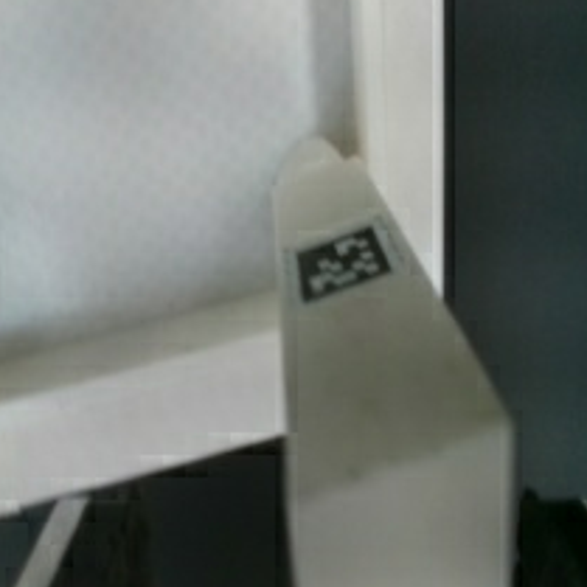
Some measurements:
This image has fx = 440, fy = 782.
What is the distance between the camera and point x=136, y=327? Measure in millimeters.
about 194 millimeters

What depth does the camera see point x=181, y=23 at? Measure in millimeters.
about 170 millimeters

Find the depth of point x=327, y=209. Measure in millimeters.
about 135 millimeters

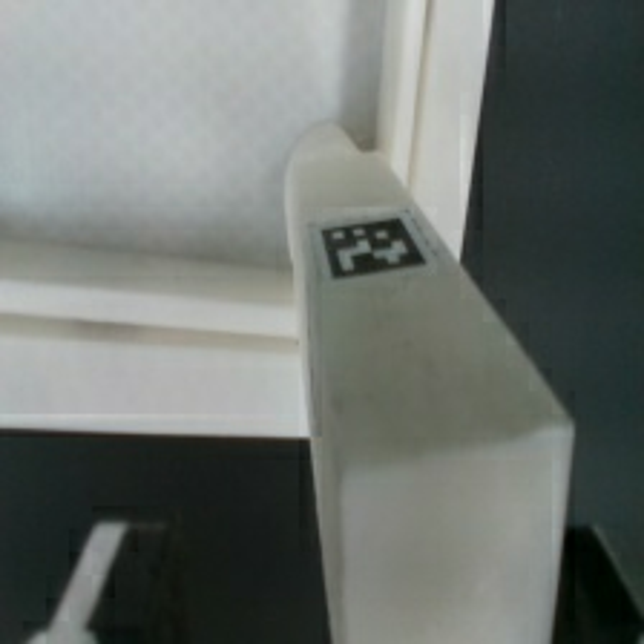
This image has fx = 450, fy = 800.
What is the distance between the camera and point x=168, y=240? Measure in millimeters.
about 182 millimeters

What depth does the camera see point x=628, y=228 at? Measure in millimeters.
about 211 millimeters

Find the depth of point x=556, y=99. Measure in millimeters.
about 193 millimeters

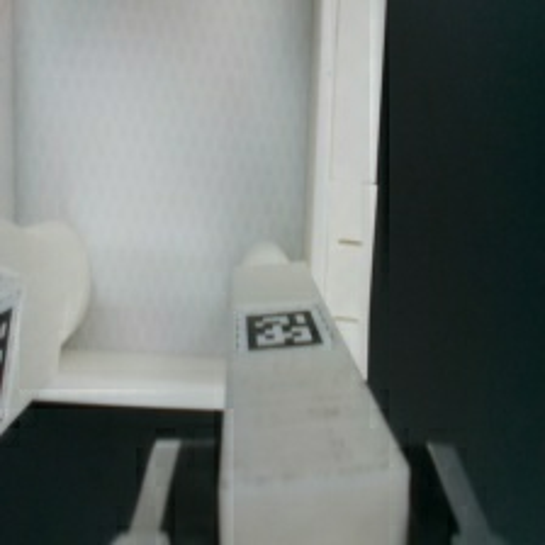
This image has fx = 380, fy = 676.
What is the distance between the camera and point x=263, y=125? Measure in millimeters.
about 189 millimeters

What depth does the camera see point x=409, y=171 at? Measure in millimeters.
about 200 millimeters

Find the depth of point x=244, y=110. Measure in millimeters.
about 188 millimeters

